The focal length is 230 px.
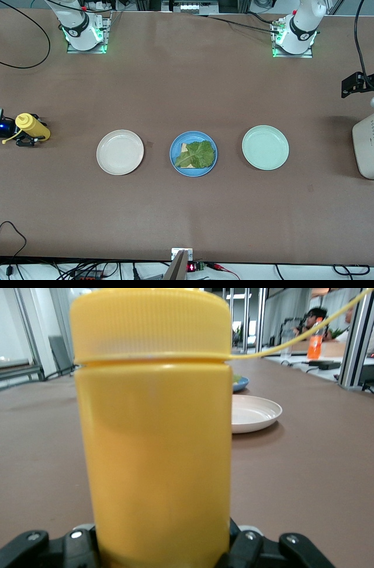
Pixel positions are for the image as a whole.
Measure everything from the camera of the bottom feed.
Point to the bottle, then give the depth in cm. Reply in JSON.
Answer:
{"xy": [155, 440], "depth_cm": 6.8}

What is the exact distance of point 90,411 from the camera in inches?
2.84

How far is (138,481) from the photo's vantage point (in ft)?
0.235

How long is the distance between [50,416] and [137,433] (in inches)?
21.63

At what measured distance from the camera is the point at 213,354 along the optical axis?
7.2 centimetres

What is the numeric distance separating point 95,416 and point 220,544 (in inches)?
2.70

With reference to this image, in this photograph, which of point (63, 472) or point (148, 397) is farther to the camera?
point (63, 472)

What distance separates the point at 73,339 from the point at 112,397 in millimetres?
27

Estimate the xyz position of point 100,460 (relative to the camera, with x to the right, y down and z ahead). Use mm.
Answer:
(-29, 10, 75)

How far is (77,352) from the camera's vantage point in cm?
7.2

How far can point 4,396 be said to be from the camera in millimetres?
747

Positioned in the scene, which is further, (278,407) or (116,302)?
(278,407)

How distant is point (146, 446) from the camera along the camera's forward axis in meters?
0.068

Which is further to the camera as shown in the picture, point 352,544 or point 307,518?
point 307,518

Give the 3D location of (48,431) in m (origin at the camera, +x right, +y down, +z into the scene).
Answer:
(-0.271, 0.004, 0.435)

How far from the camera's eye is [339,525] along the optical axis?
0.192 meters

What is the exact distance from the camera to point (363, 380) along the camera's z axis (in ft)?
2.281

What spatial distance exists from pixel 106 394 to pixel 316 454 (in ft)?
1.031
